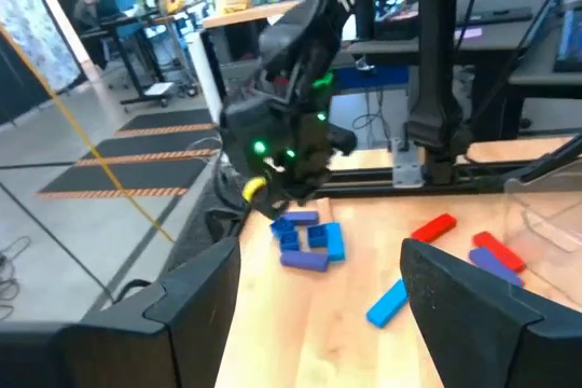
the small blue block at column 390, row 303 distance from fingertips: 388 mm.
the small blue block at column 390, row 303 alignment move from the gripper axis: 119 mm right, then 232 mm down.
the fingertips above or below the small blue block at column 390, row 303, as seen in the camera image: Above.
